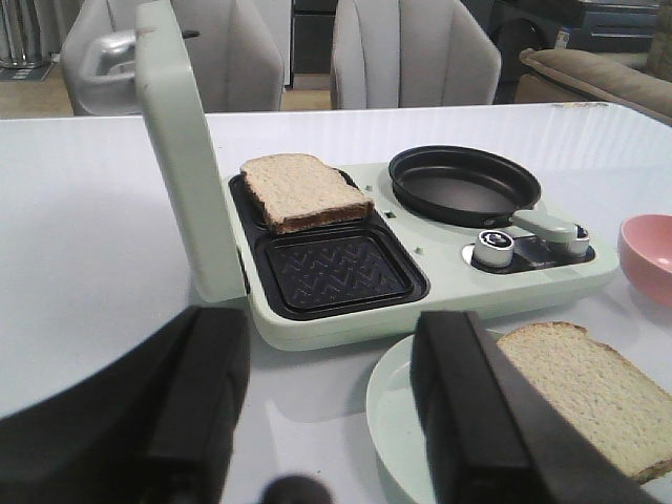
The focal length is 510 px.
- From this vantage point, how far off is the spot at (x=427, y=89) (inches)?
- Close to 57.0 inches.
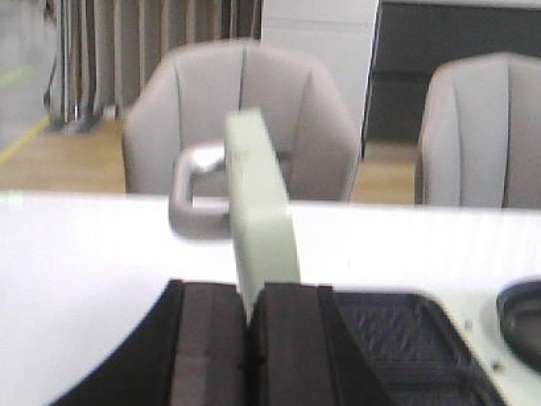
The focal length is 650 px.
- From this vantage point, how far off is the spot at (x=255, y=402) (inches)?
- Close to 3.5 inches.
